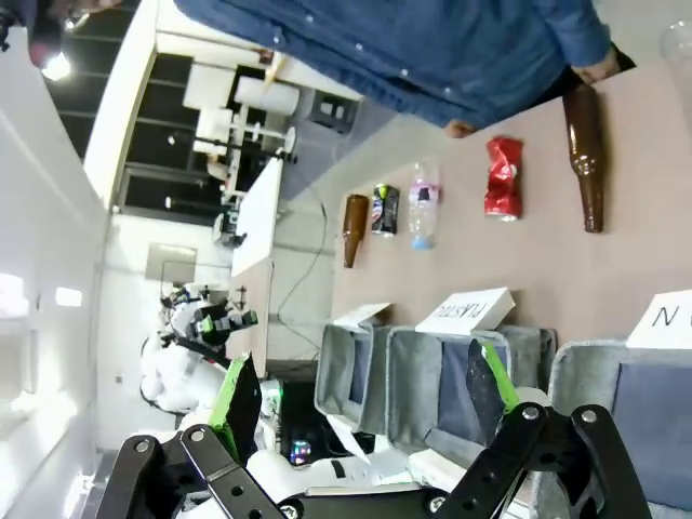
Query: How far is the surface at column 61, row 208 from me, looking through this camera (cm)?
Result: It's about 266.7 centimeters away.
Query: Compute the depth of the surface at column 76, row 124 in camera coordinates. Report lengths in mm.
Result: Around 3147 millimeters.
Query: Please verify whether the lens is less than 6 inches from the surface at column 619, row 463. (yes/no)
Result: Yes
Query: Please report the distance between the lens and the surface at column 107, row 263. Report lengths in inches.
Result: It's roughly 153.3 inches from the lens.
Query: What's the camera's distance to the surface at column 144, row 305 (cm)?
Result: Roughly 404.6 centimeters.
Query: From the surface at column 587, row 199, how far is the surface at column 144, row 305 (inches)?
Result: 178.1 inches or so.
